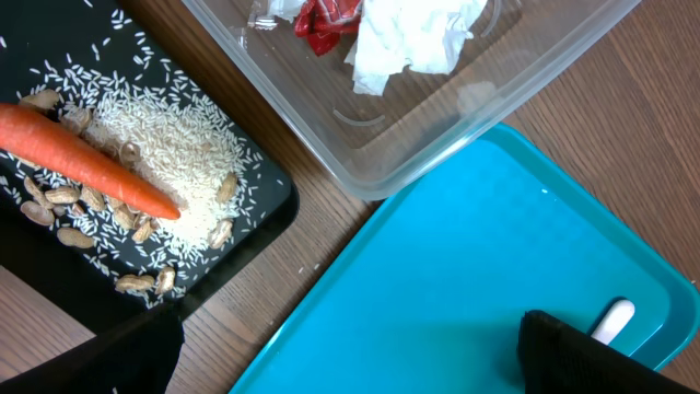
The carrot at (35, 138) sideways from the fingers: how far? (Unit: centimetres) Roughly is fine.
left 20 centimetres

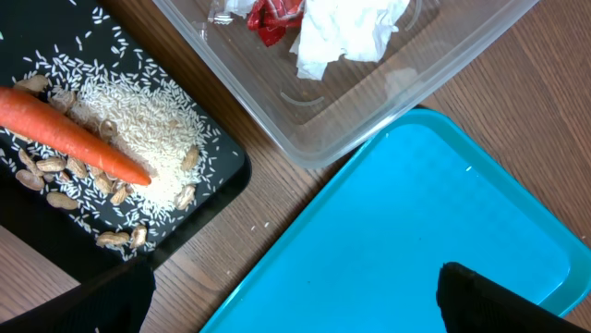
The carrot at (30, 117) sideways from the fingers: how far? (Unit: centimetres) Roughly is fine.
left 20 centimetres

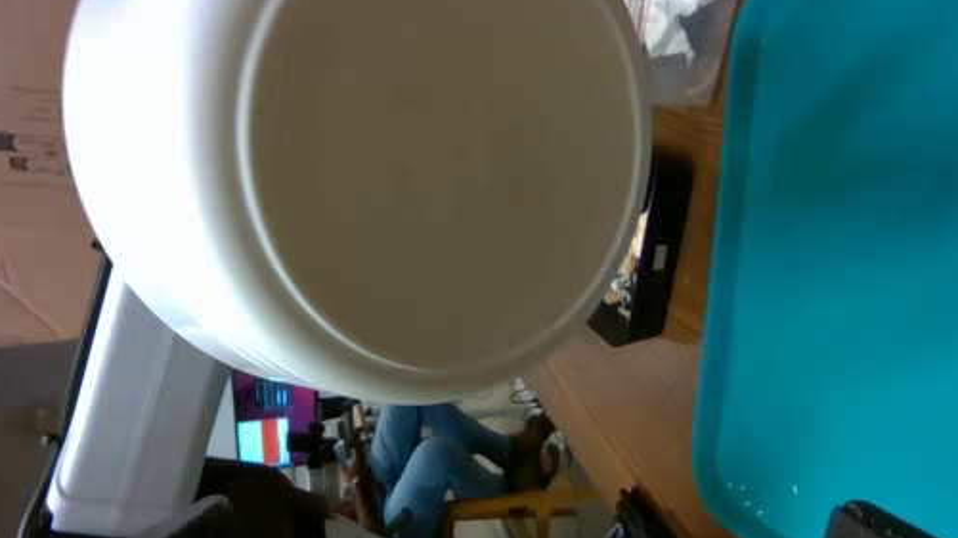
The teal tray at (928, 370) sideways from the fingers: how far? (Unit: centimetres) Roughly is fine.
right 22 centimetres

